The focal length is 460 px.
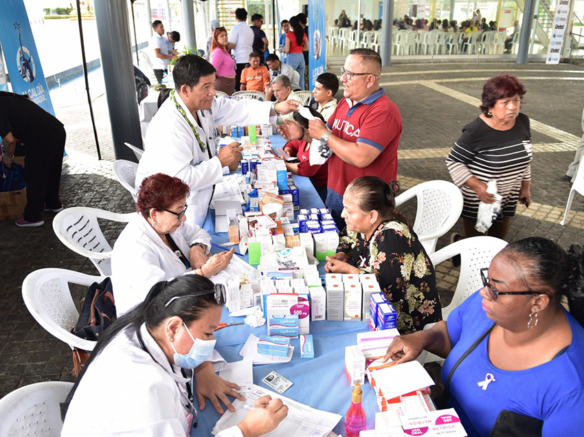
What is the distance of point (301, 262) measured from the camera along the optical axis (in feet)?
8.36

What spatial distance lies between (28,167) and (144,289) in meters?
4.04

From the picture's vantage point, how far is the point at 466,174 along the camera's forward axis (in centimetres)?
364

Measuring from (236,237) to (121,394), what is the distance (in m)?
1.68

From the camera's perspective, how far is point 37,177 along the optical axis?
544 centimetres

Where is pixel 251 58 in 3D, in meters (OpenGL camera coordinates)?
(-0.76, 2.98, -8.46)

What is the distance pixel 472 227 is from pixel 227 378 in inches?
110

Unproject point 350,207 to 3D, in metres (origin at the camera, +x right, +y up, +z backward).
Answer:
(0.33, 0.06, -2.60)

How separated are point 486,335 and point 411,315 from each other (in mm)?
695

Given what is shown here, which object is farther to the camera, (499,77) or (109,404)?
(499,77)

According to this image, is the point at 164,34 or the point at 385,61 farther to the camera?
the point at 385,61

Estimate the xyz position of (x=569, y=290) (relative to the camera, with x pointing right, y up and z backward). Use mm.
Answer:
(957, -248, -1575)

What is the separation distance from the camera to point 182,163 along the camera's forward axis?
3396 mm

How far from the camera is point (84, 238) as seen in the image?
3484mm

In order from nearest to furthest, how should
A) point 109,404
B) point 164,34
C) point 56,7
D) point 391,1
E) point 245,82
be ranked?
point 109,404, point 245,82, point 164,34, point 391,1, point 56,7

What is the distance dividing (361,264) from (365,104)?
1.27 m

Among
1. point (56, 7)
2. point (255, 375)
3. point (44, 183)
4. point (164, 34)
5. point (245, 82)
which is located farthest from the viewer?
point (56, 7)

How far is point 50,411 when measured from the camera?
1.79 meters

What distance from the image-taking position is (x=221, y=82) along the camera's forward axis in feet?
29.6

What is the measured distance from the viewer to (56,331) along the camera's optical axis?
230 cm

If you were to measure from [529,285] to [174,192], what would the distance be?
5.85ft

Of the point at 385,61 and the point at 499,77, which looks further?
the point at 385,61

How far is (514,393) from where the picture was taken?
5.34 ft
